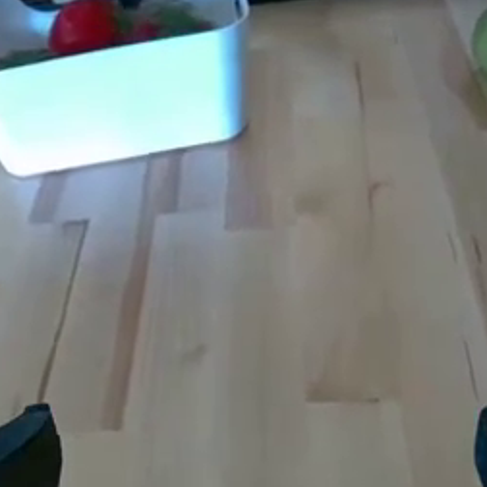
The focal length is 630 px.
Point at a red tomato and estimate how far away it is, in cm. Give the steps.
Position in the image: (84, 28)
Edge pixels: (53, 27), (115, 22)
Span in the image = sqrt((115 - 53)**2 + (27 - 22)**2) = 62 px
Actual span ~ 4.2 cm
Depth = focal length * actual span / span in the image = 630 * 4.2 / 62 = 42.7 cm
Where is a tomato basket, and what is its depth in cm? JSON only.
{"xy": [136, 99], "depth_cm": 41.6}
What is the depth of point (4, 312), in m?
0.361
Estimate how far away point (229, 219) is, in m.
0.388
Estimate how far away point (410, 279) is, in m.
0.337
